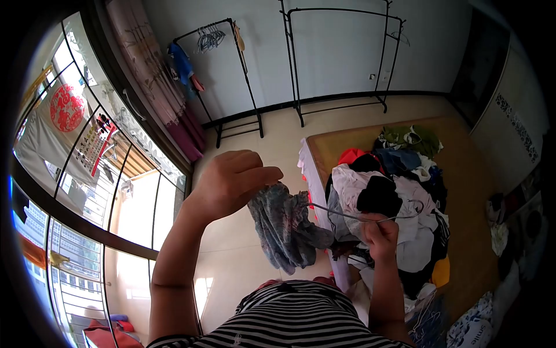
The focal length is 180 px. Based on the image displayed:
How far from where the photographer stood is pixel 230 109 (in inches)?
76.07

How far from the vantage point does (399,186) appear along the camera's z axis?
2.356 feet

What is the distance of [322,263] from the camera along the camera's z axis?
128.2 cm

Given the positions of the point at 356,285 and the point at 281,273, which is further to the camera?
the point at 281,273

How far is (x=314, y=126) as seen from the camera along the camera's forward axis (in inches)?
76.41

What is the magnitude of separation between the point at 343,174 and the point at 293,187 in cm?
53.0

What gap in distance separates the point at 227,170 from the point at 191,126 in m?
1.700

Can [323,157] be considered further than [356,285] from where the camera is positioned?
Yes

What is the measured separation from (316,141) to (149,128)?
1.296 m

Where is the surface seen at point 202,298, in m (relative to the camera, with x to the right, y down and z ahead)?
(-0.678, 1.034, 1.116)

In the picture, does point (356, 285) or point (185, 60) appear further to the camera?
point (185, 60)

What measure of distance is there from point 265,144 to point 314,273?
4.309ft

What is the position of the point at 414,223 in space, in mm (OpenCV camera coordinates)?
(587, 217, 617)

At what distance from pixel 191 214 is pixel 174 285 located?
6.39 inches

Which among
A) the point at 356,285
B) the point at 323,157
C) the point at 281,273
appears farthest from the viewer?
the point at 281,273

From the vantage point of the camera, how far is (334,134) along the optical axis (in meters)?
1.133

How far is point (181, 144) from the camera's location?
1460 mm

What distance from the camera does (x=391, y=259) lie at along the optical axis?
270 mm

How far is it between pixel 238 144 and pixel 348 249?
1.529 metres

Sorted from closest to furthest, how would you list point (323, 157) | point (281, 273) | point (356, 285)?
1. point (356, 285)
2. point (323, 157)
3. point (281, 273)

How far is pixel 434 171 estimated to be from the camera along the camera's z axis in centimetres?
80.2

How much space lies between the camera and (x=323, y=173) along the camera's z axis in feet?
3.323

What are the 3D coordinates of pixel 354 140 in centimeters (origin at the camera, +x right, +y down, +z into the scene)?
(46.2, -22.6, 108.2)
